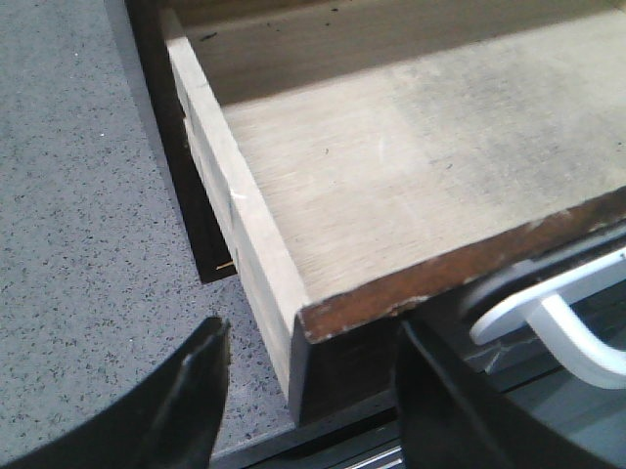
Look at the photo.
Input: How much up-down offset separates the drawer at (392, 150) from the TCP's approach line in the tool frame (centimeters)?
Output: up: 1.5 cm
Input: How far sideways must you move the gripper to be aligned with the white bracket at (542, 305) (centimeters)?
Output: right: 7.1 cm
Input: quick check: the drawer at (392, 150) left or right of the tool tip
Output: right
Input: how far till the fingertips are even with the drawer at (392, 150)
(Unit: centimeters)
Output: roughly 14.7 cm
Input: What forward distance along the tool axis separates the fingertips from the white bracket at (542, 305) (centimeters)?
Output: roughly 3.1 cm
